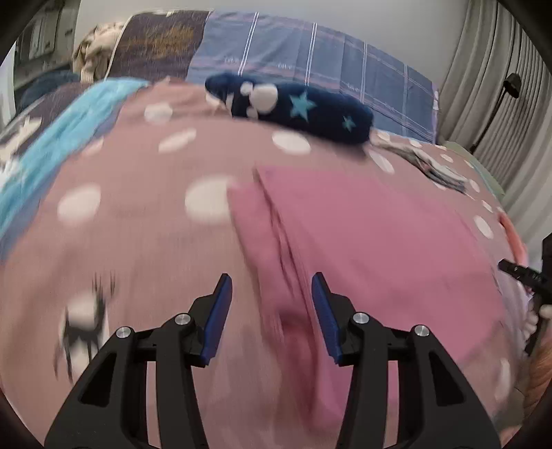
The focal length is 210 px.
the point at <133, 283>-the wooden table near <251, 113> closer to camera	Wooden table not visible
depth offset the point at <152, 93> relative to the dusty-pink bedspread near <145, 242>	25.2 cm
Distance (the blue checked pillow near <311, 66>, the point at <160, 280>)	105.9 cm
